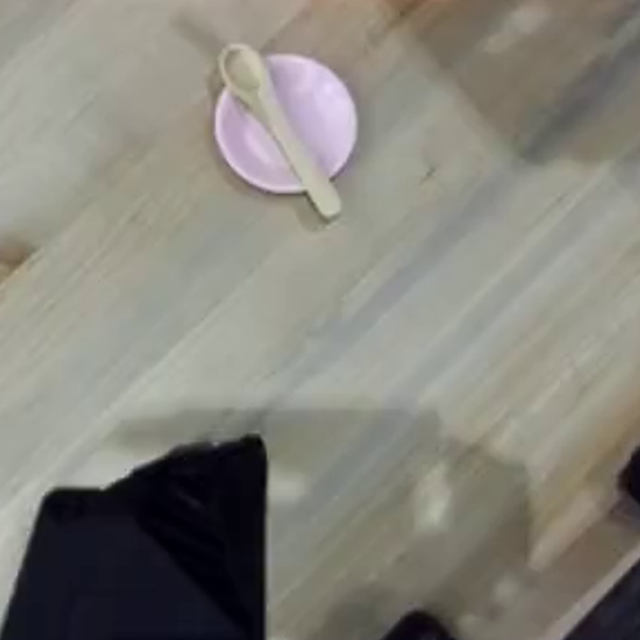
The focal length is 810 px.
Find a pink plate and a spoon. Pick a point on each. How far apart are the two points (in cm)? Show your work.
Pink plate: at (312, 94), depth ~ 45.5 cm
Spoon: at (243, 65), depth ~ 45.1 cm
Difference across the image ~ 4.1 cm
Depth difference = 45.5 - 45.1 = 0.4 cm
Straight-line distance = sqrt(difference across the image**2 + depth difference**2) = sqrt(4.1**2 + 0.4**2) = 4.1 cm
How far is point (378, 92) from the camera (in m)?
0.465
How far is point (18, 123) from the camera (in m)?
0.452
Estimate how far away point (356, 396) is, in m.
0.452
